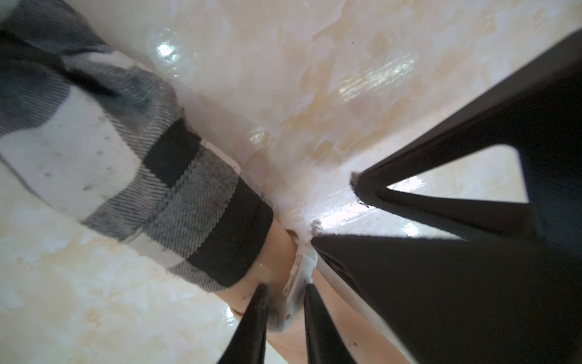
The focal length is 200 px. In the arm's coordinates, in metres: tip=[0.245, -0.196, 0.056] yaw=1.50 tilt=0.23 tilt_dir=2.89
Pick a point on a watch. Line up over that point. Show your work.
Watch: at (298, 274)
Where the gripper would land: (288, 287)
Gap right in the picture: about 0.005 m
Gap up in the picture: about 0.003 m
Picture right, in the arm's axes = (cos(yaw), sin(yaw)) = (cos(1.50), sin(1.50)) = (0.071, 0.997)
Picture up, in the arm's axes = (-sin(yaw), cos(yaw)) = (-0.997, 0.071)
Move = gap right * picture right + gap up * picture up = 0.005 * (0.071, 0.997) + 0.003 * (-0.997, 0.071) = (-0.003, 0.005) m
Goal = tip + move = (0.245, -0.196) + (-0.003, 0.005) = (0.242, -0.191) m
Length of the move = sqrt((-0.003)^2 + 0.005^2) = 0.006 m
Lined up before moving (within 0.02 m)? 0.006 < 0.02, so yes
